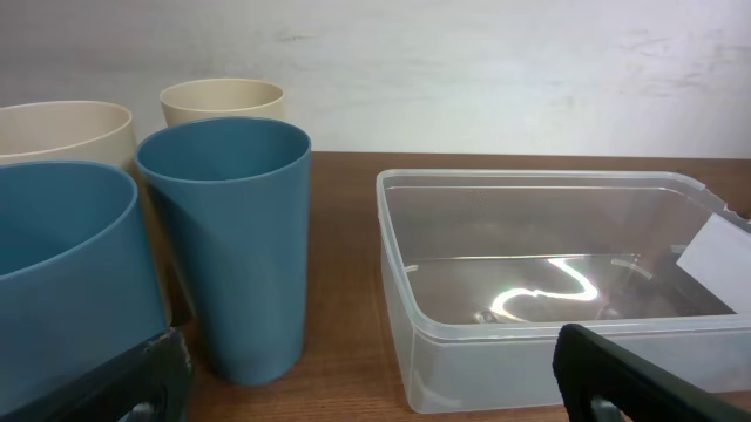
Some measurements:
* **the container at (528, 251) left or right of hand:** right
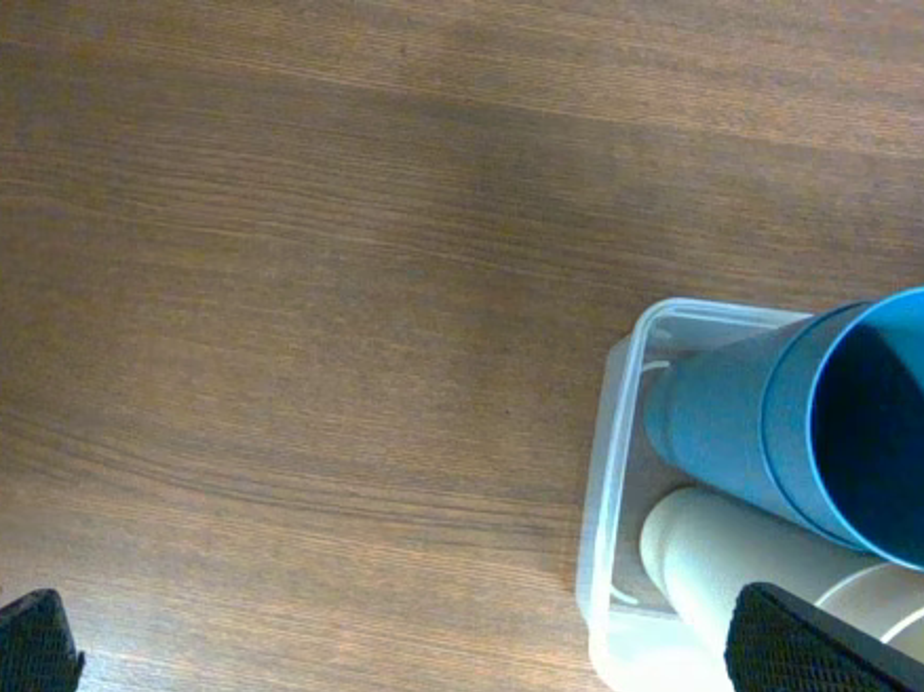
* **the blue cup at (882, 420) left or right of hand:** right
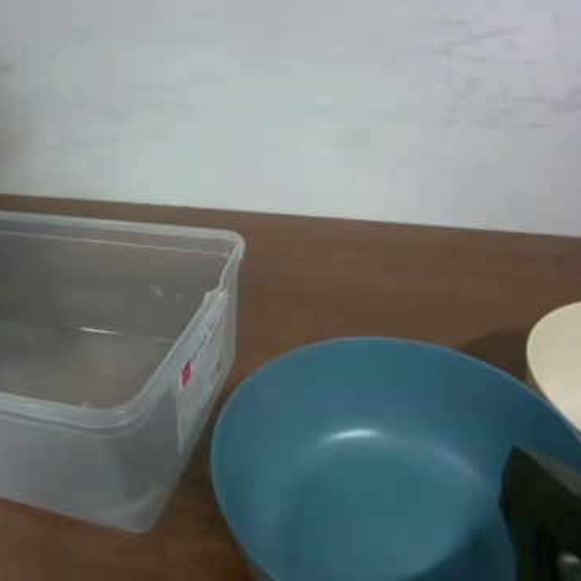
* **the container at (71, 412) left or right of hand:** left
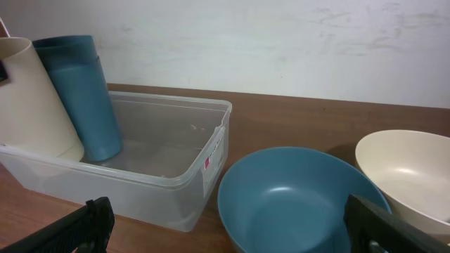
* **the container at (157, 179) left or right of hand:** left
